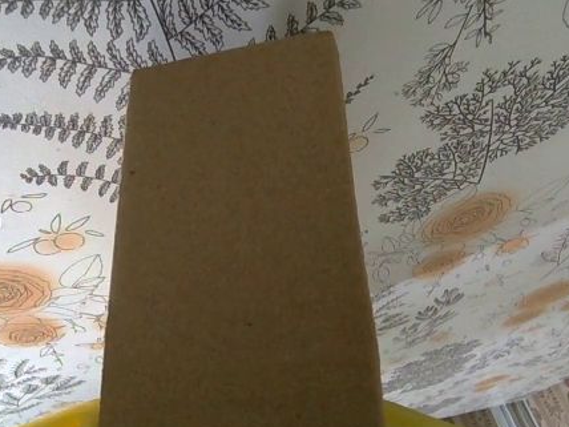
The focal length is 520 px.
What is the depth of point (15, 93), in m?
0.120
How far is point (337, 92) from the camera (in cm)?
8.9
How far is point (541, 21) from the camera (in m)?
0.135
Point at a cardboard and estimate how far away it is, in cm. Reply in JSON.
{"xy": [242, 423], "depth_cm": 7.2}
